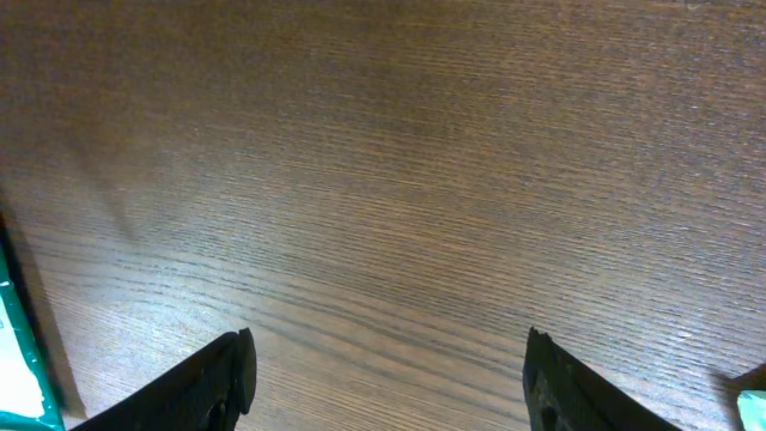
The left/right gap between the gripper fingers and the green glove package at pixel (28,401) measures twenty-three centimetres left.
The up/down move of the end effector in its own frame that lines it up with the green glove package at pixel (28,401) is fourteen centimetres down.
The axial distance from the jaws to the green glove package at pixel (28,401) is ten centimetres.
